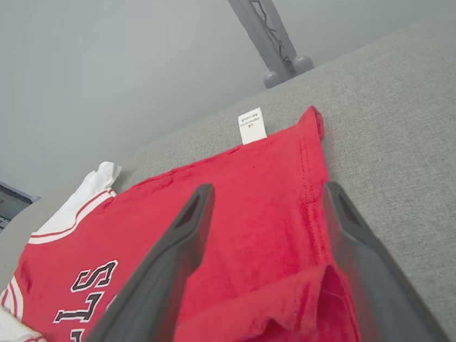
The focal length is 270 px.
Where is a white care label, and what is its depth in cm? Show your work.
Location: (252, 125)
Opposite edges: (248, 112), (255, 140)
Size in pixels = sqrt((255 - 248)**2 + (140 - 112)**2) = 29 px
Actual size ~ 2.8 cm
Distance from the camera = focal length * actual size / size in pixels = 270 * 2.8 / 29 = 26.1 cm
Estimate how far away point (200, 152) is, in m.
0.311
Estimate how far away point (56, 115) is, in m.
0.667
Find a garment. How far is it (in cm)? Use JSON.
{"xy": [80, 242], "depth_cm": 30.2}
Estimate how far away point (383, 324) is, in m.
0.058
